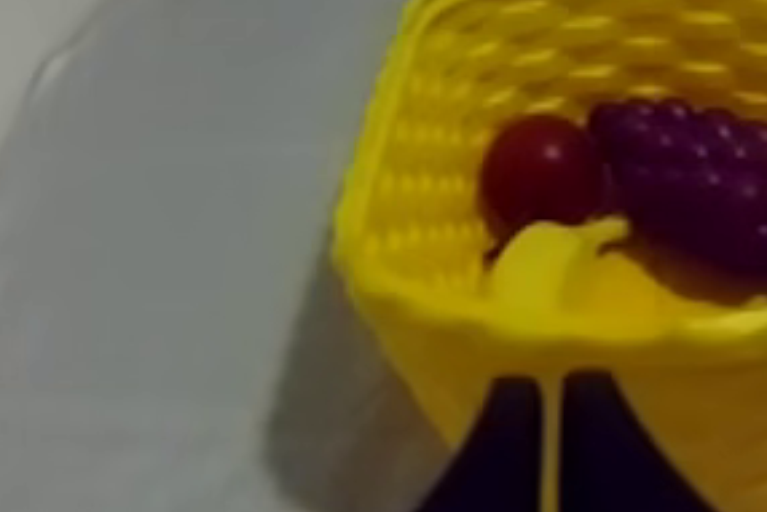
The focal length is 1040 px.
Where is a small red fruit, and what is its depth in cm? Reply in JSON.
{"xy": [537, 167], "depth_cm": 41.2}
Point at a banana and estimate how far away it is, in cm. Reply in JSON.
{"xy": [556, 277], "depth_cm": 37.4}
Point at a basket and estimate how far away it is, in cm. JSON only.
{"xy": [671, 360], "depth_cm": 23.1}
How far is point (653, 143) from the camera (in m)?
0.40
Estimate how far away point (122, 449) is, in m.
0.36
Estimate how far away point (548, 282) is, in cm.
37.2
